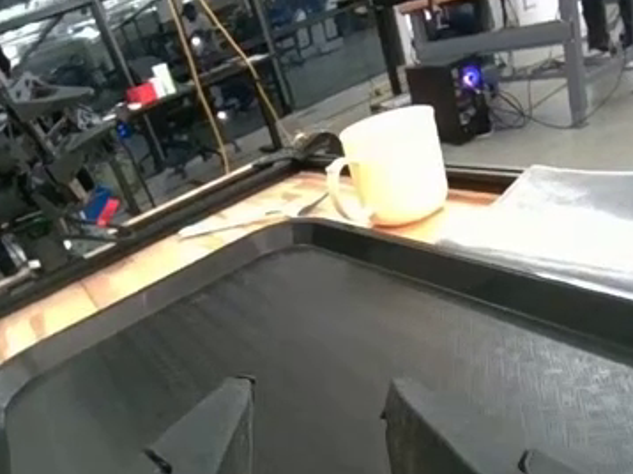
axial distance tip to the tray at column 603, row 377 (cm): 15.9
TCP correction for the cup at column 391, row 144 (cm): 9.0 to the right and 1.5 up
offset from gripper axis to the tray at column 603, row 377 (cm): 15.1 to the right and 7.5 down
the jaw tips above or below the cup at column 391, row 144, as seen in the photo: below
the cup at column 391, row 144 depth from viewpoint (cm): 50.8
